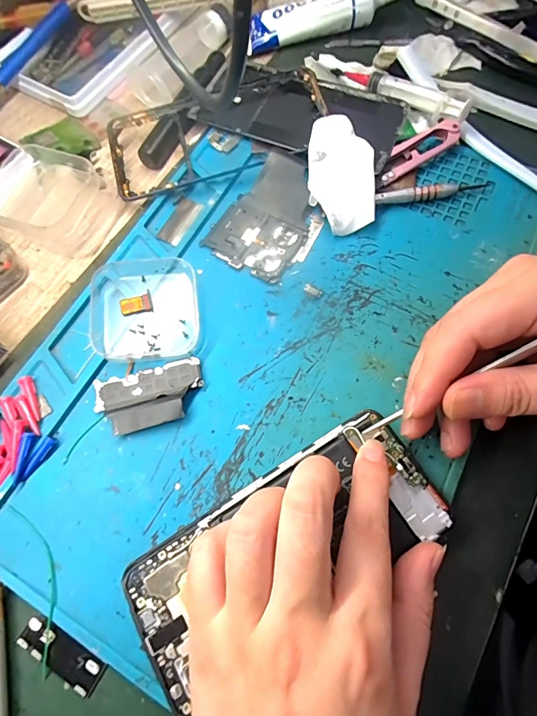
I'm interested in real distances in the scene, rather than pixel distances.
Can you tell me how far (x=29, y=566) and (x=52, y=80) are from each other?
0.37 meters

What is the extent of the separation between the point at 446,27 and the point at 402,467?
35.6cm

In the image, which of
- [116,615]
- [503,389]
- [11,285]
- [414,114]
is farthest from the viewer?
[414,114]

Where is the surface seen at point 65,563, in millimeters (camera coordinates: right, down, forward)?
(-103, 104, 189)

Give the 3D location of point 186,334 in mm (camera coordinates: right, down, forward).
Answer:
(-51, -14, 231)

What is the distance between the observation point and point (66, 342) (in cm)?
23.4

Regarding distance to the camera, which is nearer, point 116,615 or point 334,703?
point 334,703

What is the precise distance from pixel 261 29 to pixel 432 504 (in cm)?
38.4

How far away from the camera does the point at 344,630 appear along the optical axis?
0.13 metres

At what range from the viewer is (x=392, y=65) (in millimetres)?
287

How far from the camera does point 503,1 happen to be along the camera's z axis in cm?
32.2

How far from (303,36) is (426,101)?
0.13m

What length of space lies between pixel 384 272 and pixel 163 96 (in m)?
0.22

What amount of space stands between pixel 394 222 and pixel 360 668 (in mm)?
240

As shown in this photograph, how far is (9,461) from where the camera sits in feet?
0.66

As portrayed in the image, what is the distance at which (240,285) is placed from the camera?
0.797 ft

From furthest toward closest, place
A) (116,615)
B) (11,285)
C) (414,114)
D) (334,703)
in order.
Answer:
(414,114) → (11,285) → (116,615) → (334,703)

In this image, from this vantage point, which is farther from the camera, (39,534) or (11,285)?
(11,285)

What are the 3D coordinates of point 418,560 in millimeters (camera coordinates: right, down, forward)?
(67, 90, 167)

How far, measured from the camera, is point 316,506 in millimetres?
139

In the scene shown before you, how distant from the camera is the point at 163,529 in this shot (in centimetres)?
19.4

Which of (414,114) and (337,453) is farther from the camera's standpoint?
(414,114)

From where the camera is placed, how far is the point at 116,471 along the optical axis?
8.07 inches
